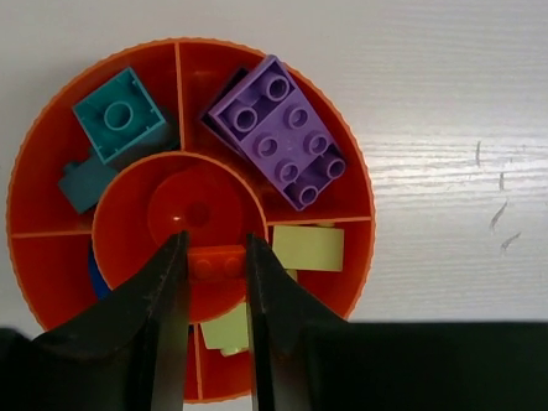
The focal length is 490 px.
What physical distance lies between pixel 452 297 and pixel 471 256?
0.089 feet

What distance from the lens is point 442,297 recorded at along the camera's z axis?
0.987 ft

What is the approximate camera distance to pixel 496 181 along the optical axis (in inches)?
11.53

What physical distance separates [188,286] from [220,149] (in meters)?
0.07

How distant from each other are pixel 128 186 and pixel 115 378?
0.13m

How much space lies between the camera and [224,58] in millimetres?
198

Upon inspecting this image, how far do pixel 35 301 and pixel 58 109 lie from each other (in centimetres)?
8.0

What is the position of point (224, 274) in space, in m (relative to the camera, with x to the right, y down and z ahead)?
(-0.014, 0.019, 0.138)

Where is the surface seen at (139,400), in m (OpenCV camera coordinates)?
(-0.022, 0.031, 0.078)

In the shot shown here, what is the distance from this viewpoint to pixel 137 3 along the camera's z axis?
26.8 cm

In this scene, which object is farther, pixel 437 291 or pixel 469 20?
pixel 437 291

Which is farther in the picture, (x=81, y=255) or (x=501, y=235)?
(x=501, y=235)

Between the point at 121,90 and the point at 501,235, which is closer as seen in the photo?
the point at 121,90

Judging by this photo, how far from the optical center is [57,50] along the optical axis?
270mm

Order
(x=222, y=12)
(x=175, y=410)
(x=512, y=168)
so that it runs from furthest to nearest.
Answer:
(x=512, y=168)
(x=222, y=12)
(x=175, y=410)

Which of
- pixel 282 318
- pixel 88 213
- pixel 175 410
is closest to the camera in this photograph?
pixel 282 318

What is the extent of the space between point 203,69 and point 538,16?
200 mm

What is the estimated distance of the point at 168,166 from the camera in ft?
0.69

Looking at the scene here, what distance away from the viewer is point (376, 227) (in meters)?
0.29

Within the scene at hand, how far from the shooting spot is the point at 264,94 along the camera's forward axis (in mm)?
175

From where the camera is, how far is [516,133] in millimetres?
289

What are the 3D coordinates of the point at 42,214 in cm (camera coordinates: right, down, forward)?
(-10.3, 0.4, 20.9)

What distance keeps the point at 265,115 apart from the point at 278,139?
0.01 metres
